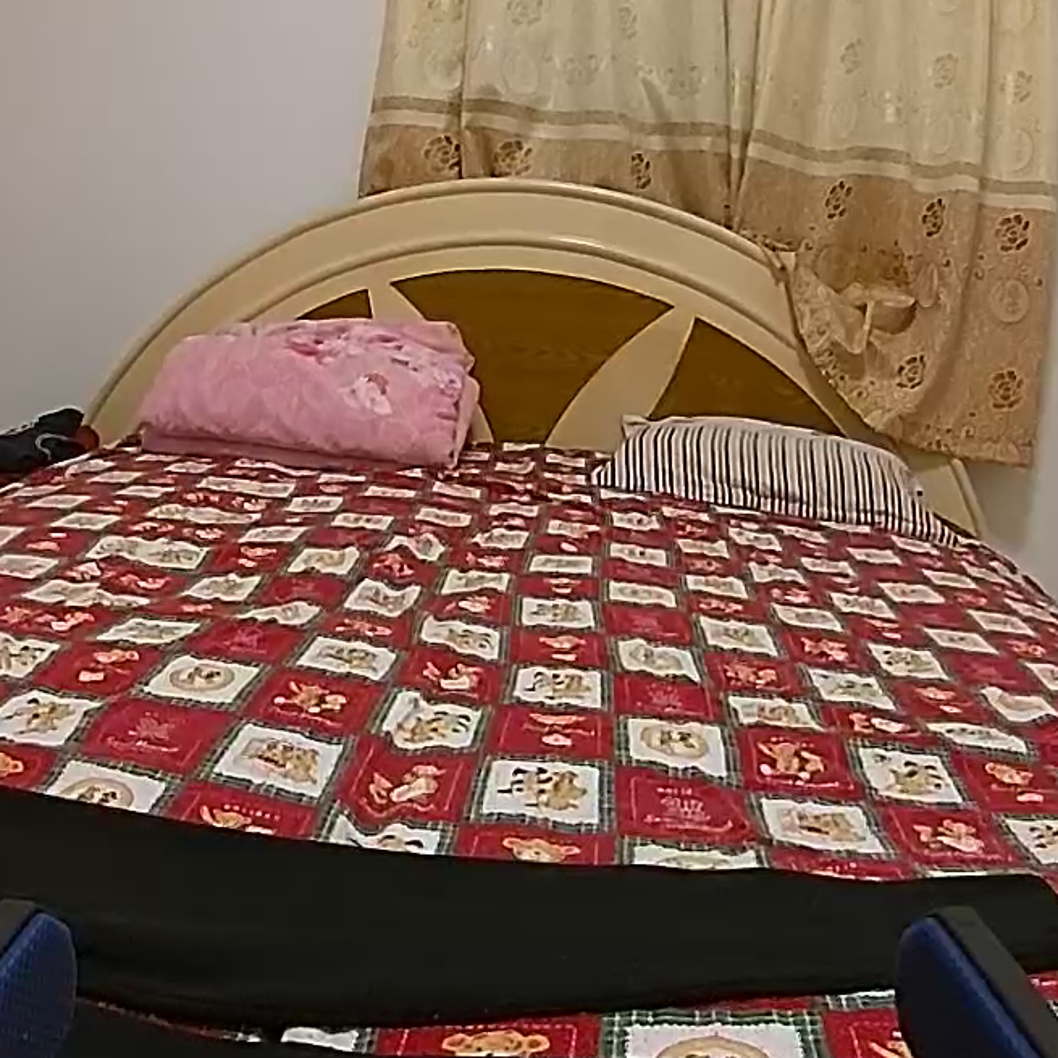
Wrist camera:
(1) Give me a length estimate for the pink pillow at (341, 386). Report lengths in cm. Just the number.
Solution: 58
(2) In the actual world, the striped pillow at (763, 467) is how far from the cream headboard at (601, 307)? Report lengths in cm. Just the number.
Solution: 50
